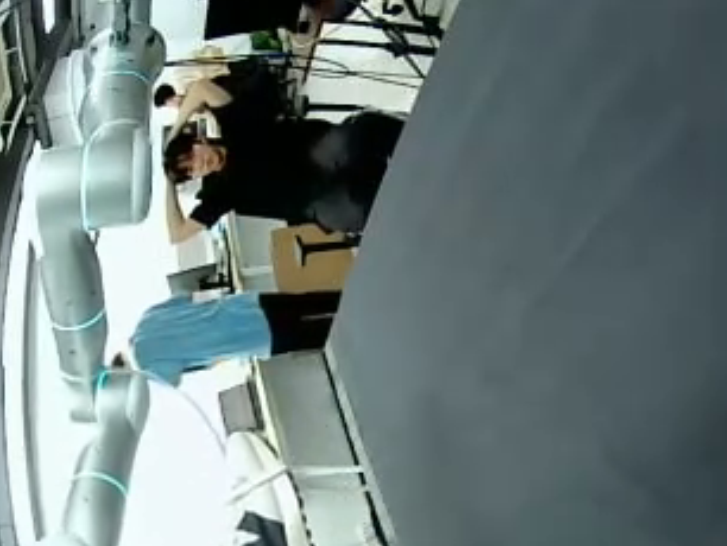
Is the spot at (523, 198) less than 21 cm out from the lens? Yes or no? No
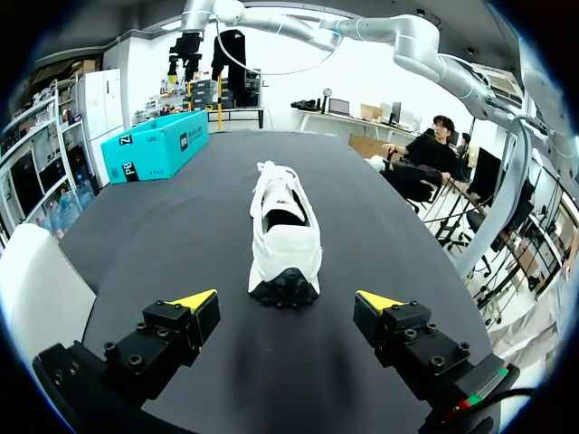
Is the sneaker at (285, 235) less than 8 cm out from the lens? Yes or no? No
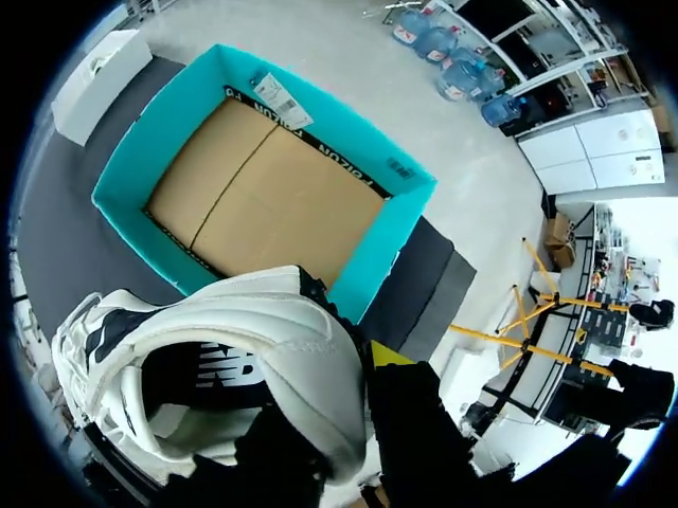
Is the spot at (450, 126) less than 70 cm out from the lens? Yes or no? No
